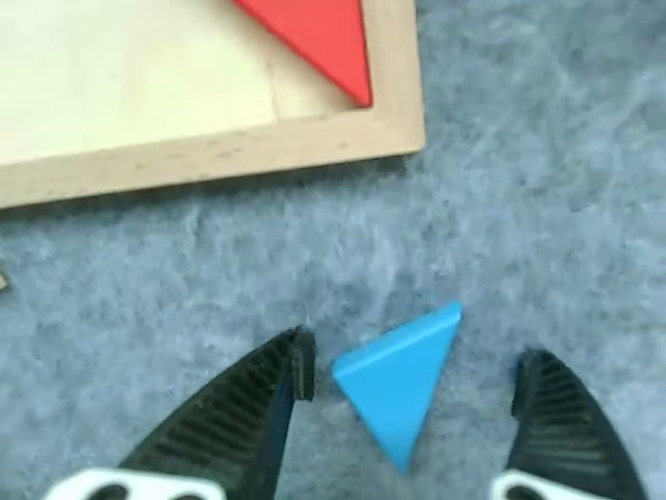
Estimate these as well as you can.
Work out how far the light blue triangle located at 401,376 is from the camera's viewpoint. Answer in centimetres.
Approximately 11.0 cm.
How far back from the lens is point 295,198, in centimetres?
It's roughly 10.8 cm from the lens.
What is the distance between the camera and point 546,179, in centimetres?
Depth: 10.0 cm.
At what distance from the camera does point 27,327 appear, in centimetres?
Around 12.6 cm.
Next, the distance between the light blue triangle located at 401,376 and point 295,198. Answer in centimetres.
Around 4.8 cm, point to point.
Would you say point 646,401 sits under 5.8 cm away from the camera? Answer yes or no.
No.
